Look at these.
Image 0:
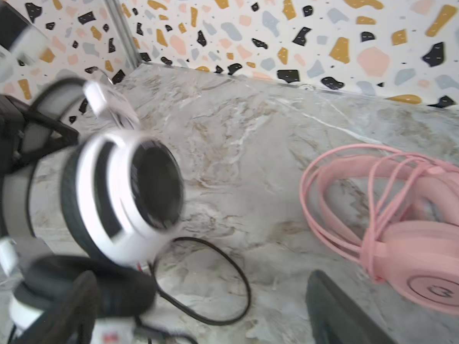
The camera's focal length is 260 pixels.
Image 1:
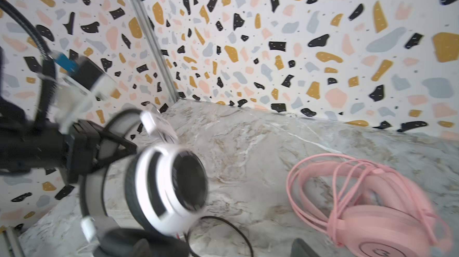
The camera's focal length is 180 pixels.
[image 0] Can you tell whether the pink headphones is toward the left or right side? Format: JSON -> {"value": "right"}
